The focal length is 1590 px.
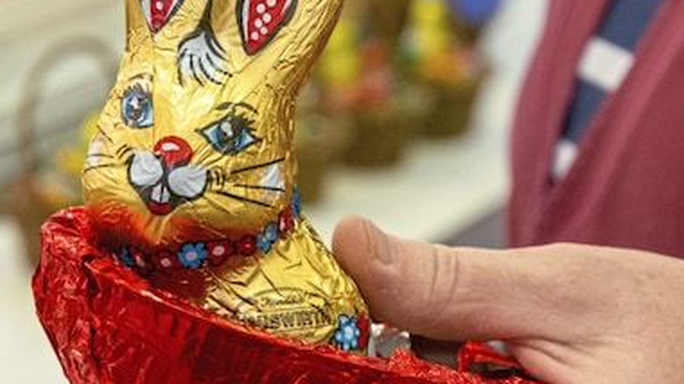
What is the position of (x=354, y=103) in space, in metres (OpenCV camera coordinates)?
(0.01, -0.09, 1.64)

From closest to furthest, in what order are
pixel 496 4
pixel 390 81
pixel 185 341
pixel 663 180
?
pixel 185 341 < pixel 663 180 < pixel 390 81 < pixel 496 4

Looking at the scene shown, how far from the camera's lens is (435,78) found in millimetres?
1743

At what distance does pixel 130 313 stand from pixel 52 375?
75 centimetres

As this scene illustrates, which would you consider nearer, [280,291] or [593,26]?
[280,291]

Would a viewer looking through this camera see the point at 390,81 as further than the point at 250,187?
Yes

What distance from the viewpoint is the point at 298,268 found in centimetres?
48

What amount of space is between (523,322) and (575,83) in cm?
27

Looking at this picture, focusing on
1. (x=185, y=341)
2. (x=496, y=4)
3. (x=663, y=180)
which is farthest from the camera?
(x=496, y=4)

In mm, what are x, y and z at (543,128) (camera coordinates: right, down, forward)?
(95, -30, 758)

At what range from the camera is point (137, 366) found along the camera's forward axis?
442 mm

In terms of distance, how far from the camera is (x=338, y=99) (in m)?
1.64

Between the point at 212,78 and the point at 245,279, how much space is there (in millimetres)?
61

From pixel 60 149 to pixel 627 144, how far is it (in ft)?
3.44

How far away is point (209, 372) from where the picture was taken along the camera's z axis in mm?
440

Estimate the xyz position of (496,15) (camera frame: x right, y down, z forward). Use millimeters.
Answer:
(208, -238, 2164)

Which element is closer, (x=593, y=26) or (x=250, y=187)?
(x=250, y=187)

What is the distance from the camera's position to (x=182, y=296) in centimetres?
47

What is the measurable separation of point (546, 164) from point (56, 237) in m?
0.34

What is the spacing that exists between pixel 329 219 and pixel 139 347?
104 centimetres

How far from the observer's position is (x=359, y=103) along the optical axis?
1.64 meters

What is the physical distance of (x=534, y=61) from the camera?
809mm

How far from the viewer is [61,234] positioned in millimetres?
456
